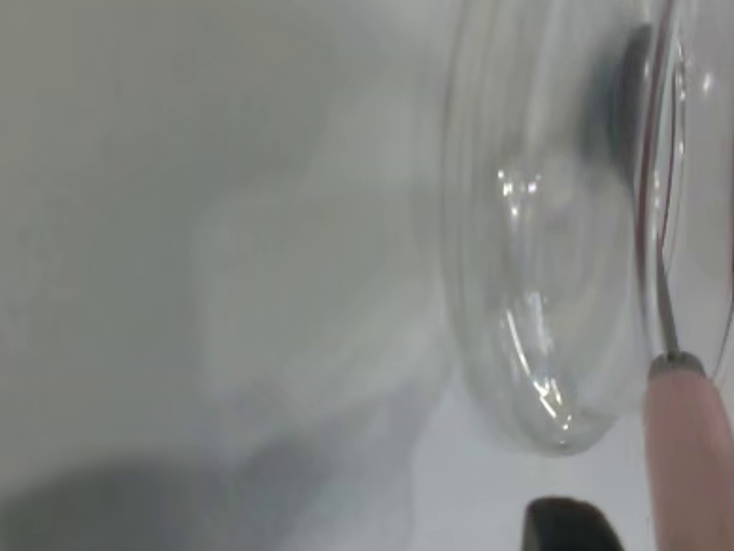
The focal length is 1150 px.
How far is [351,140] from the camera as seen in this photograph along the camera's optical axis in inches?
5.04

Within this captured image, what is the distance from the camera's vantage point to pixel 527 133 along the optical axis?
173 millimetres

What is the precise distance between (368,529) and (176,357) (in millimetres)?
47

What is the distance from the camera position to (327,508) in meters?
0.131

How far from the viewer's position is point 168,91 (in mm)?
99

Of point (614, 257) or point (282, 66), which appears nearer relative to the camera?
point (282, 66)

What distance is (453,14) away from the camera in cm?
14.7

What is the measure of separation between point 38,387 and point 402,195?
62 mm

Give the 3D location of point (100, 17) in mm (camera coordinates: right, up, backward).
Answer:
(-21, 20, -91)

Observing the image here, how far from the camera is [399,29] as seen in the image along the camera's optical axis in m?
0.135

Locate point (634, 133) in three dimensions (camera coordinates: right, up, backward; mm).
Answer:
(50, 27, -222)

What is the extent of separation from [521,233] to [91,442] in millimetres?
96

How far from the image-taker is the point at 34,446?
0.088 m

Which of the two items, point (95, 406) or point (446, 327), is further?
point (446, 327)

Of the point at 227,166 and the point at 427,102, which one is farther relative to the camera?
the point at 427,102

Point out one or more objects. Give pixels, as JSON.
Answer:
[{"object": "pink handle", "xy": [704, 514]}]

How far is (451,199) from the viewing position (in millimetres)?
153

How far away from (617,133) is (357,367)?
98 millimetres
